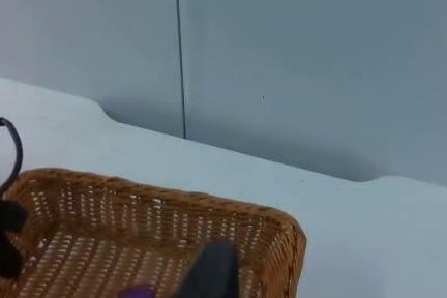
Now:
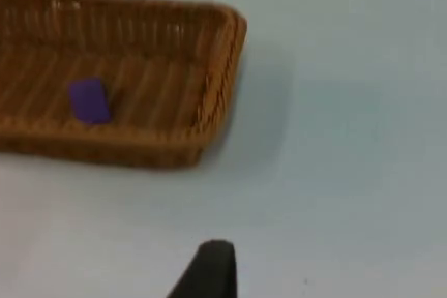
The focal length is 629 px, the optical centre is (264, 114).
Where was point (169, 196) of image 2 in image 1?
out of view
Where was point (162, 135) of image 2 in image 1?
out of view
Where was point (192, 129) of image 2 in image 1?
out of view
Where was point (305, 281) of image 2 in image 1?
out of view
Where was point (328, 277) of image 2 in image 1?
out of view
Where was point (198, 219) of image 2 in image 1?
out of view
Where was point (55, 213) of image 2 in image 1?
out of view
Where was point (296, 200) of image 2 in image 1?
out of view
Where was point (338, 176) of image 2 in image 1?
out of view
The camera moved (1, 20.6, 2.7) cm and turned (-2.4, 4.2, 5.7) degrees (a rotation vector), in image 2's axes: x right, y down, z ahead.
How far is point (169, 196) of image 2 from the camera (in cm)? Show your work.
Match in image 1: out of view, so can't triangulate
Estimated depth ~ 51.5 cm
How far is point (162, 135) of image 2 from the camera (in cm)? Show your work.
Match in image 1: out of view, so can't triangulate
Estimated depth ~ 49.4 cm
